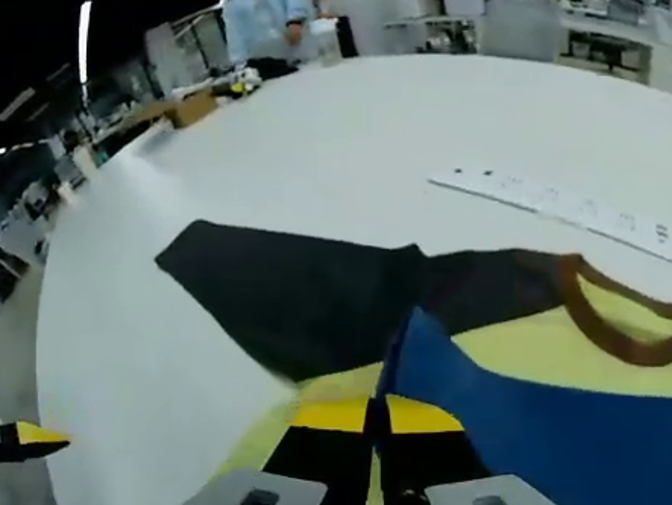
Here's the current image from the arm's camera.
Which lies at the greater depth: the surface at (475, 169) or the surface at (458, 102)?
surface at (458, 102)
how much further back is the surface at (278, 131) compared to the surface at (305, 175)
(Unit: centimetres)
17.4
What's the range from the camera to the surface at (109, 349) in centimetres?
29.3
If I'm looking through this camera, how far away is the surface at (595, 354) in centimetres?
14.7
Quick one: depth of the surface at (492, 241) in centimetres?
24.6
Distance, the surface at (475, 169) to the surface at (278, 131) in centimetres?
41.0
